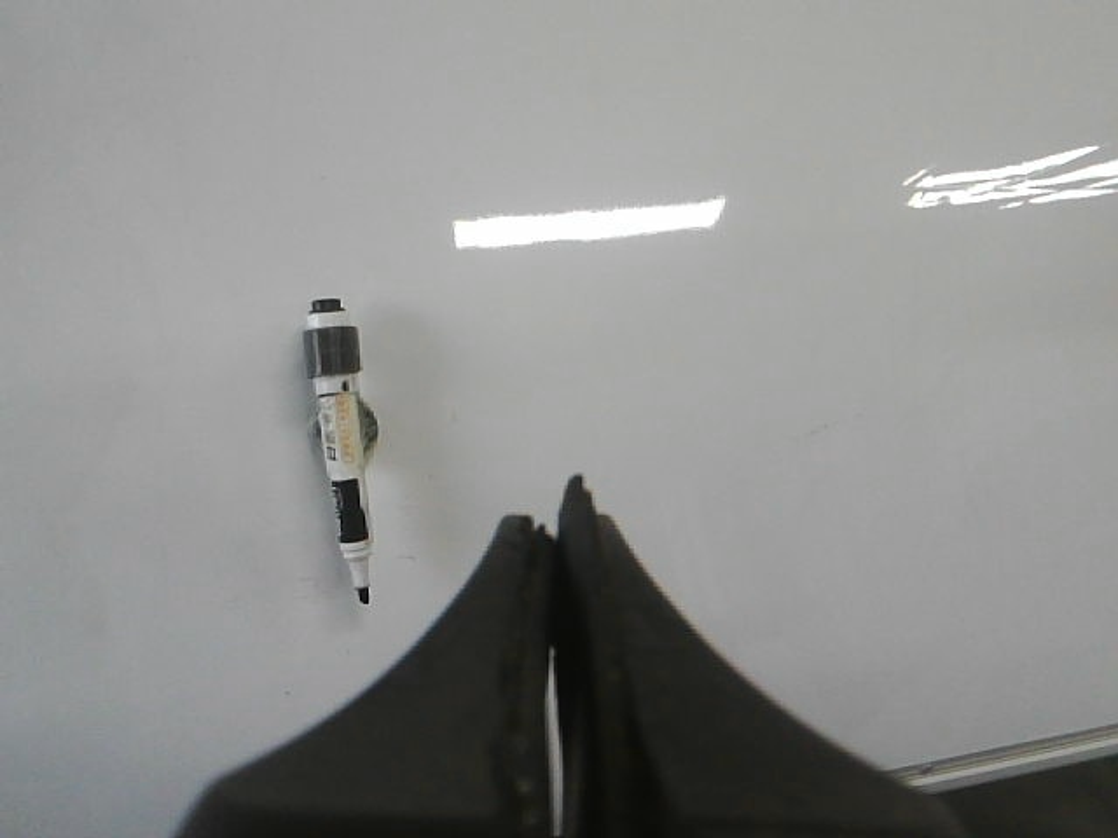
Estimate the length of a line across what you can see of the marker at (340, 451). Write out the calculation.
Physical size ≈ 13.5 cm
Edges: (327, 298), (353, 585)
Size in pixels = √((353 − 327)² + (585 − 298)²) = 288 px
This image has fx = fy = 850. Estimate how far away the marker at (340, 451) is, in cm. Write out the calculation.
Depth = focal length × physical size ÷ size in pixels = 850 × 13.5 ÷ 288 = 39.8 cm
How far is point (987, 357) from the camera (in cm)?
45.7
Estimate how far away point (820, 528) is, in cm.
45.2
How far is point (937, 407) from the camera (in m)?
0.456
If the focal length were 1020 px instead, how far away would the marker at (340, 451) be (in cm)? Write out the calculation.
Depth = focal length × physical size ÷ size in pixels = 1020 × 13.5 ÷ 288 = 47.8 cm
